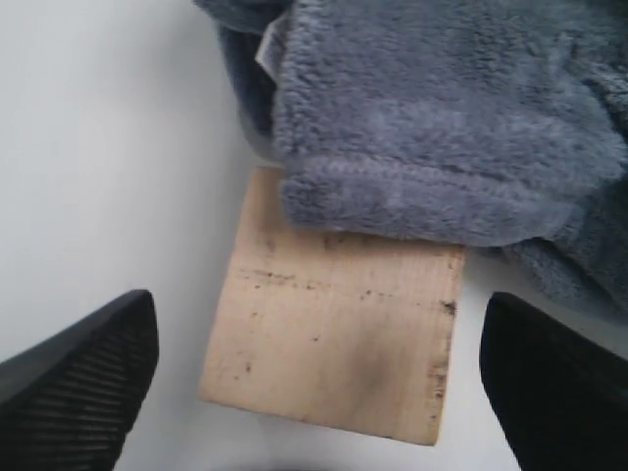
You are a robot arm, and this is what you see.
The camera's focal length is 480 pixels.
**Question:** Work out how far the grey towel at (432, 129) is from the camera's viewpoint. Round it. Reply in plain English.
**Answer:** Roughly 14 cm from the viewpoint.

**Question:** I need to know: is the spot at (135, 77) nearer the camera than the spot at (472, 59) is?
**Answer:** no

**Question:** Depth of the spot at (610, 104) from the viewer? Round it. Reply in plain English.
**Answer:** Depth: 15 cm.

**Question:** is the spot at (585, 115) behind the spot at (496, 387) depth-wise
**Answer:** yes

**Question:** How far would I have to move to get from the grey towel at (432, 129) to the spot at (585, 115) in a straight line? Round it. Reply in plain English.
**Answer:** Around 5 cm, point to point.

